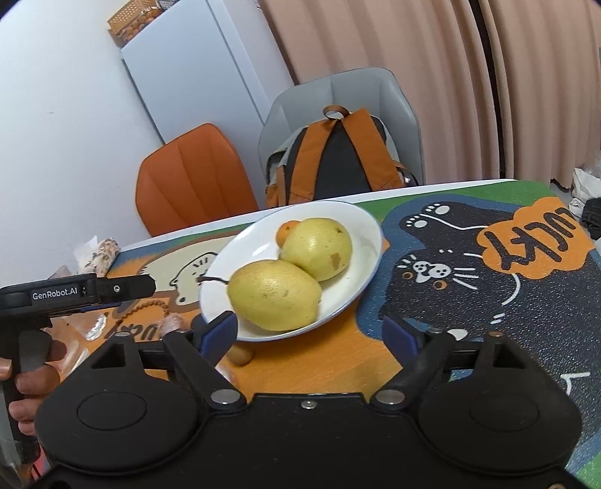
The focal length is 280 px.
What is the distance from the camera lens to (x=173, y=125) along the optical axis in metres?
1.04

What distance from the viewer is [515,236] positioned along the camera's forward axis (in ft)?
0.82

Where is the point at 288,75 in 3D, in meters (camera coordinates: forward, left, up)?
(1.234, 0.102, 0.874)

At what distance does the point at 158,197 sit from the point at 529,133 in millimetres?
1855

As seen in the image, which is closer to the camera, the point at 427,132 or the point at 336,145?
the point at 336,145

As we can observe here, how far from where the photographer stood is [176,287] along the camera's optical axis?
0.41m

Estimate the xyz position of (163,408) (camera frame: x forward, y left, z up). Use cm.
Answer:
(4.7, 3.1, -3.5)

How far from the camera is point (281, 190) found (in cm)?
70.2

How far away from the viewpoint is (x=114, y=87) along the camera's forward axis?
848 millimetres

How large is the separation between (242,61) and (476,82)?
109.1cm

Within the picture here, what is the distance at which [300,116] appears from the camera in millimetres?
771

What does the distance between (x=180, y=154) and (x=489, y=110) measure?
4.832 ft

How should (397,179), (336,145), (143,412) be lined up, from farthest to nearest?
(336,145), (397,179), (143,412)

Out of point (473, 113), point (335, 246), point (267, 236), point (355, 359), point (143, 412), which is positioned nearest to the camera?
point (143, 412)

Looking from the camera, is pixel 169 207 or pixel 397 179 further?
pixel 169 207

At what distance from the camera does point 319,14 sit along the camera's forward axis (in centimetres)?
101.4

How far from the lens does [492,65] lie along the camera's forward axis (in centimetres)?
94.3

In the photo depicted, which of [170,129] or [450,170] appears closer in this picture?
[170,129]

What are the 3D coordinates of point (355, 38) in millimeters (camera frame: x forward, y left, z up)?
(1069, -227, 1011)

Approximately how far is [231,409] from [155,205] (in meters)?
1.16

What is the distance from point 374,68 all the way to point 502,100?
2.996ft

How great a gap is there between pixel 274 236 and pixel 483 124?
54.30 inches

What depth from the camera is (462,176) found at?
1402 mm
